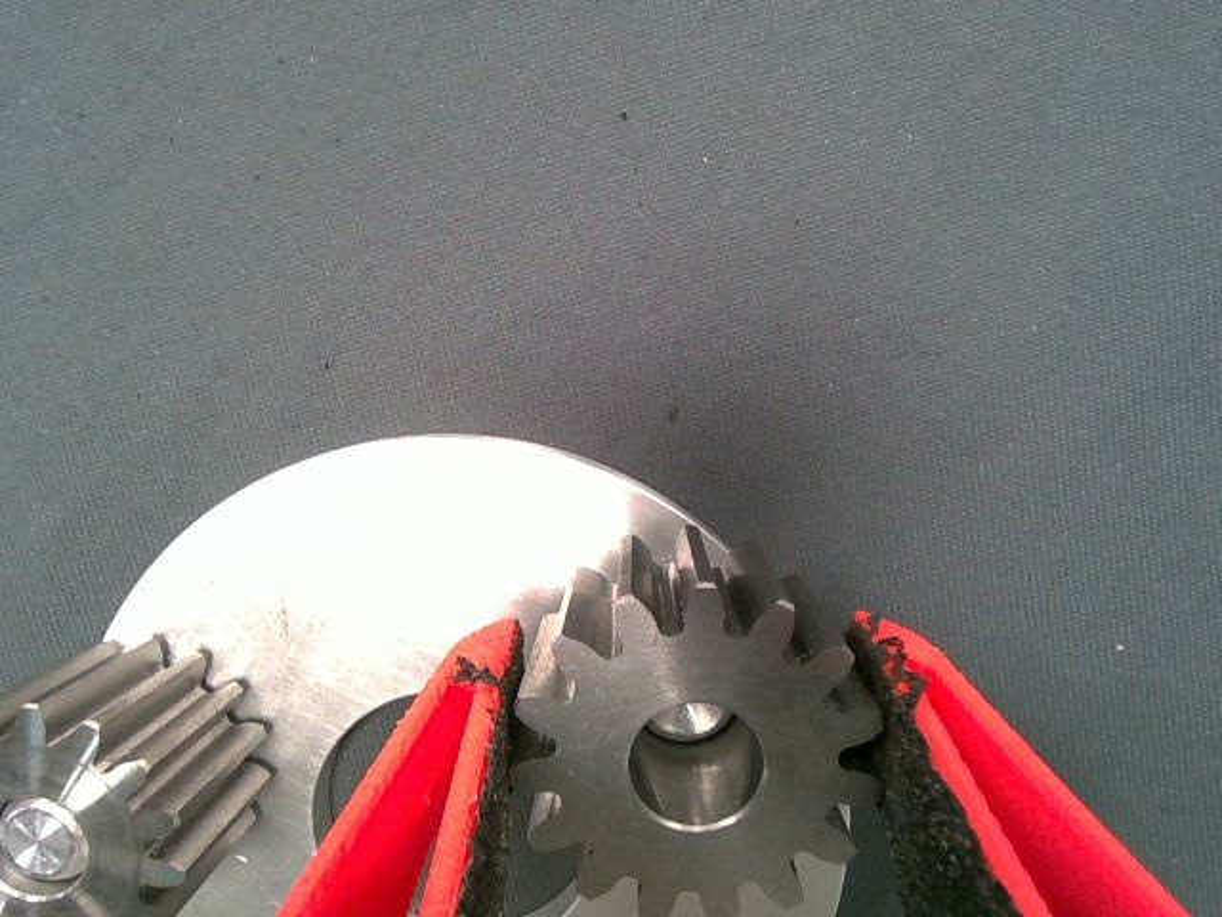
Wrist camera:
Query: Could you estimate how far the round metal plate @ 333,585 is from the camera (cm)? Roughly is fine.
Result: 12
